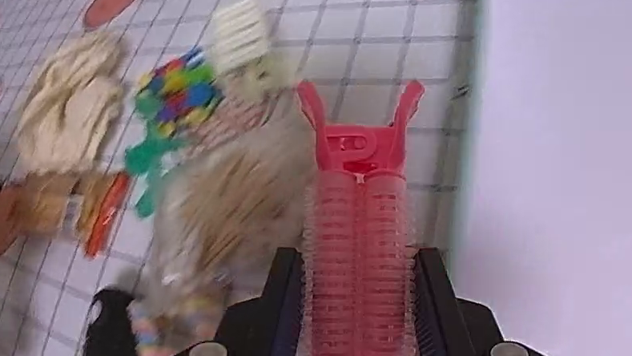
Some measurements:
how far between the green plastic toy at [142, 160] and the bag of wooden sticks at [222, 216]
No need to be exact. Approximately 9 centimetres.
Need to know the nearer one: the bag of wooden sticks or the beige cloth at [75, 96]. The bag of wooden sticks.
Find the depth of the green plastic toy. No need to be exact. Approximately 26 centimetres.
